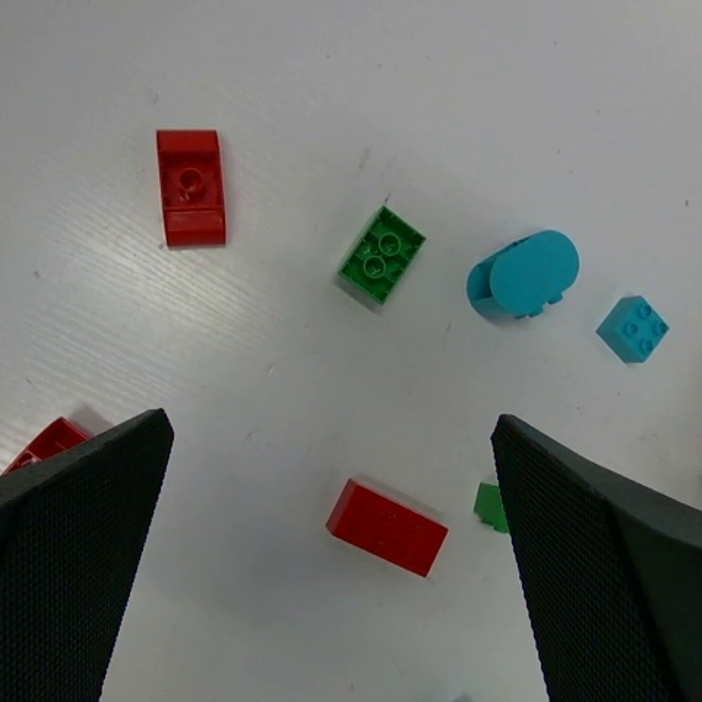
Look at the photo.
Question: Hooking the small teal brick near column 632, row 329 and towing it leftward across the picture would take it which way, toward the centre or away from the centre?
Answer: toward the centre

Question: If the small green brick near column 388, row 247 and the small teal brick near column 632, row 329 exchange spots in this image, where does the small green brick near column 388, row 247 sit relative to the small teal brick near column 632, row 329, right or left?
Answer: right

